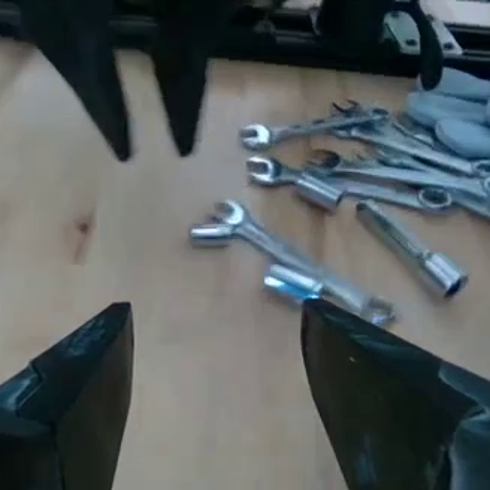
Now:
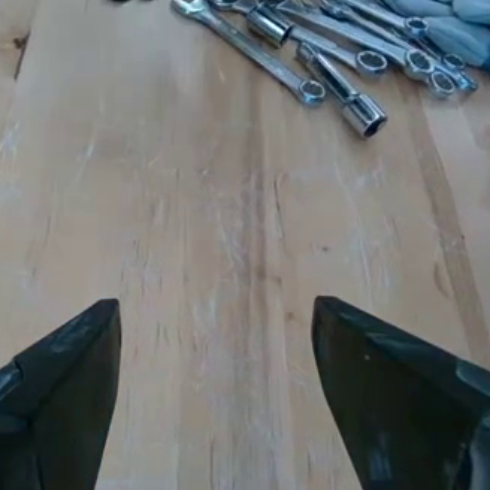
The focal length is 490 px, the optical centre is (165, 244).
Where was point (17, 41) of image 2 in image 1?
[81, 226]
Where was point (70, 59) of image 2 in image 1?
[131, 239]
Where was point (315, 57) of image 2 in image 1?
[375, 213]
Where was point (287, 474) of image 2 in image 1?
out of view
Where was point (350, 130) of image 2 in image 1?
[428, 289]
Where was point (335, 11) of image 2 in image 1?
[394, 161]
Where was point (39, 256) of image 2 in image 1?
hidden
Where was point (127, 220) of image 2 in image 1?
[191, 414]
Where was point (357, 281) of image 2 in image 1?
hidden
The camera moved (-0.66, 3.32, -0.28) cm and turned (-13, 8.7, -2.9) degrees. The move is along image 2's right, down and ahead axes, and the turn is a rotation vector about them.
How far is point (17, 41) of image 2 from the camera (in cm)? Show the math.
Match in image 1: (81, 226)
Lens distortion: small
Without the rotation = (81, 226) rotated by (13, -8.7, 2.9) degrees = (1, 102)
Disparity in y = 102 - 41 = 61 px
Pixels from centre = 102 - 244 = -142 px
Depth = (focal length * move down - pixels from centre * move ahead) / disparity = (490 * 3.32 - (-142) * (-0.28)) / 61 = (1626.8 - 39.76) / 61 = 1587.04 / 61 = 26.0 cm
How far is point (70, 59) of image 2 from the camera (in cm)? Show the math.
Match in image 1: (131, 239)
Lens distortion: small
Without the rotation = (131, 239) rotated by (13, -8.7, 2.9) degrees = (56, 120)
Disparity in y = 120 - 59 = 61 px
Pixels from centre = 120 - 244 = -124 px
Depth = (focal length * move down - pixels from centre * move ahead) / disparity = (490 * 3.32 - (-124) * (-0.28)) / 61 = (1626.8 - 34.72) / 61 = 1592.08 / 61 = 26.1 cm
